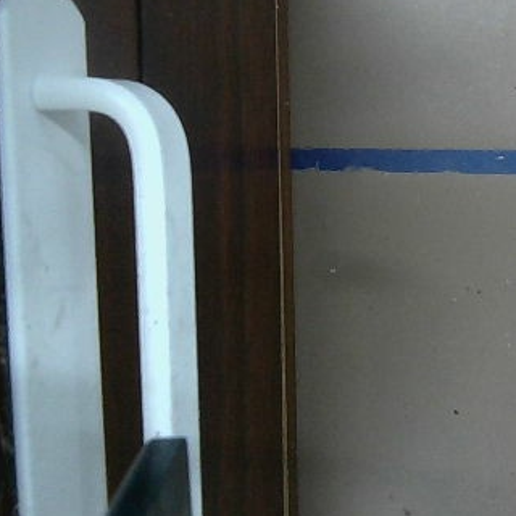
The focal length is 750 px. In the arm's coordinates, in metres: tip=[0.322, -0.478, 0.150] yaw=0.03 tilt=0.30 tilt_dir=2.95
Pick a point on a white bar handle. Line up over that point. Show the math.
White bar handle: at (47, 87)
Going straight down, the gripper lands at: (493, 306)
Gap right in the image ~ -0.078 m
Gap up in the image ~ 0.079 m
Image right, in the arm's axes = (cos(yaw), sin(yaw)) = (cos(0.03), sin(0.03)) = (1.000, 0.030)
Image up, in the arm's axes = (-sin(yaw), cos(yaw)) = (-0.030, 1.000)
Move = gap right * image right + gap up * image up = -0.078 * (1.000, 0.030) + 0.079 * (-0.030, 1.000) = (-0.080, 0.077) m
New position = tip + move = (0.322, -0.478) + (-0.080, 0.077) = (0.242, -0.401) m
Distance to move = sqrt((-0.080)**2 + 0.077**2) = 0.111 m
Lined up to begin with (within 0.02 m)? 0.111 >= 0.02, so no
